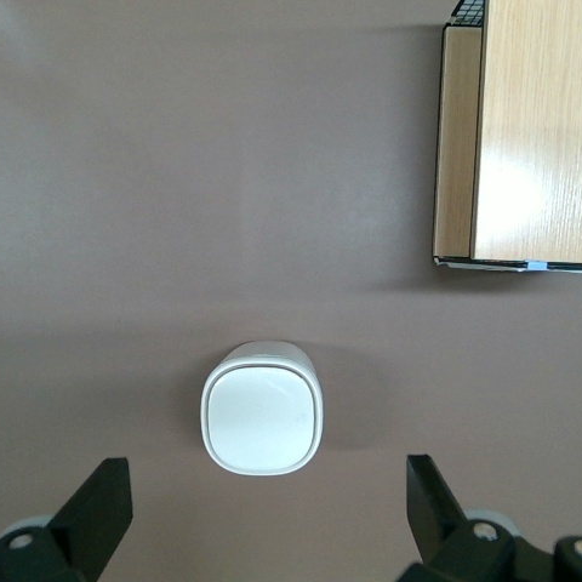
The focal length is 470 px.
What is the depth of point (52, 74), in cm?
61.6
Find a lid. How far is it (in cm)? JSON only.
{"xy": [261, 418], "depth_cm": 51.0}
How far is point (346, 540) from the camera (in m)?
0.66
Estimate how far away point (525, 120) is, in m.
0.46
